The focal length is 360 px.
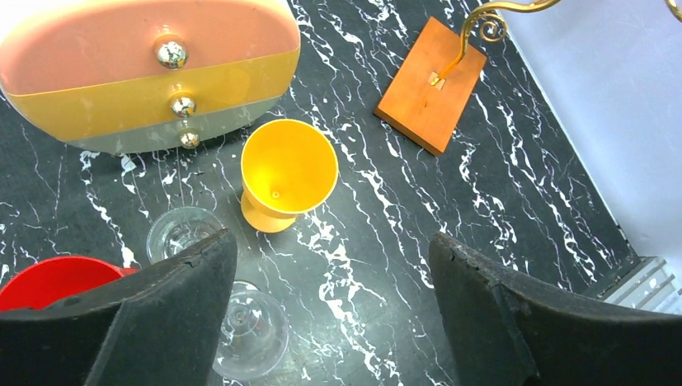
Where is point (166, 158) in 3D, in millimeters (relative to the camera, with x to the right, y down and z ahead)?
(-212, -42, 429)

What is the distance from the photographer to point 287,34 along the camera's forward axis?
296 mm

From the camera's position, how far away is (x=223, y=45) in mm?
274

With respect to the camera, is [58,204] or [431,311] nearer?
[58,204]

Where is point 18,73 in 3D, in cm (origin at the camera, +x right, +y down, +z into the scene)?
(-20.8, -7.7, 22.6)

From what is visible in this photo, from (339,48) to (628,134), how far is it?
1.683ft

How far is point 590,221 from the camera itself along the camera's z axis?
0.623 meters

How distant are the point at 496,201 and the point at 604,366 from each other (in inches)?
21.78

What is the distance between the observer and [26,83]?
23.4 cm

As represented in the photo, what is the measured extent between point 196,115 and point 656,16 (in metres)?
0.654

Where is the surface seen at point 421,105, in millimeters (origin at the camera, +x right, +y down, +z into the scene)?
(123, -133, 542)

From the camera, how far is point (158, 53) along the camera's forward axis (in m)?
0.242

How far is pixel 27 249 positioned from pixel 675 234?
3.068 feet

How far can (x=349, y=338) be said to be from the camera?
0.447 metres

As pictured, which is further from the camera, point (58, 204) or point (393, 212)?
point (393, 212)

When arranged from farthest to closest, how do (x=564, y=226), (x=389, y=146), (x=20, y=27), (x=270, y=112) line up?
(x=564, y=226) → (x=389, y=146) → (x=270, y=112) → (x=20, y=27)

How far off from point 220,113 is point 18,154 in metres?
0.232

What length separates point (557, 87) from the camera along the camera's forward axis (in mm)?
667

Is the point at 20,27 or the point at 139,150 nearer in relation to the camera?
the point at 20,27

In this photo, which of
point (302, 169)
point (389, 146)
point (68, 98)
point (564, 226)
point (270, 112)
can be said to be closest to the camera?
point (68, 98)

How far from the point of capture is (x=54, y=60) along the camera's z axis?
0.740 feet

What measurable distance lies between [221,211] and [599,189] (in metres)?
0.655

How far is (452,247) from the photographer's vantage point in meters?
0.122
